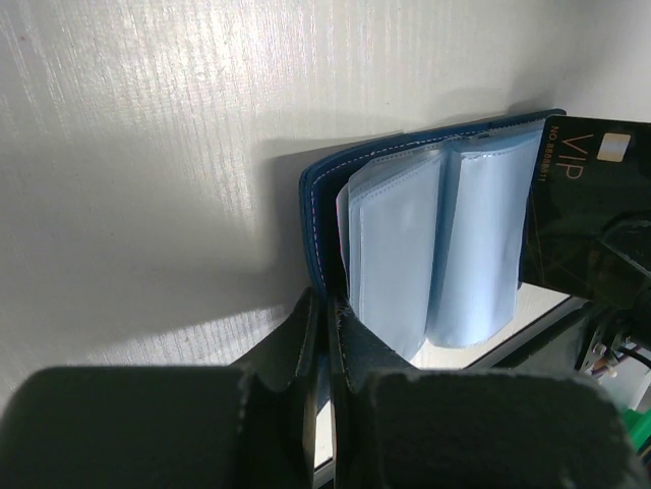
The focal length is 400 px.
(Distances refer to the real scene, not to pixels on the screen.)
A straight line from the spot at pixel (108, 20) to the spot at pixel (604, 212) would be 19 cm long.
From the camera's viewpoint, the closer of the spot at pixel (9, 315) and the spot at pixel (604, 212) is the spot at pixel (9, 315).
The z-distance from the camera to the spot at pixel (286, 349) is 9 cm.
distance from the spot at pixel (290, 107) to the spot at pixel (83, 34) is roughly 5 cm
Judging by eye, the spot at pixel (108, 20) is 8 cm from the camera.
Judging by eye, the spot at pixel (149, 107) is 9 cm from the camera.
